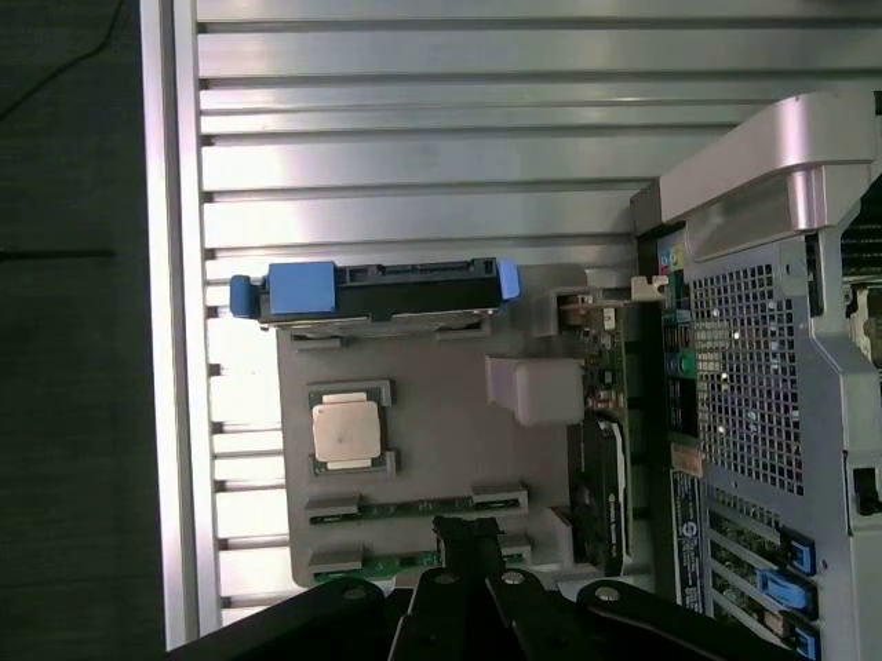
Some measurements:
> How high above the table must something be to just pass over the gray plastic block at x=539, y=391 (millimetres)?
Its top is 145 mm up.
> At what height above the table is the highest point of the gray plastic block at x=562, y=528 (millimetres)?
Its top is 41 mm up.
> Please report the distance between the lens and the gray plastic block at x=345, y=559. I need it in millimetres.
I'd estimate 349 mm.
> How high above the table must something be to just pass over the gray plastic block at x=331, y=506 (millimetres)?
Its top is 31 mm up.
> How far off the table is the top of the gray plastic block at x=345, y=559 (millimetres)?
It reaches 29 mm.
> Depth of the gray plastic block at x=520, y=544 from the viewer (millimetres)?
I'd estimate 355 mm.
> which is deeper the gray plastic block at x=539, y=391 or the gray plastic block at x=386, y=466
I think the gray plastic block at x=386, y=466.
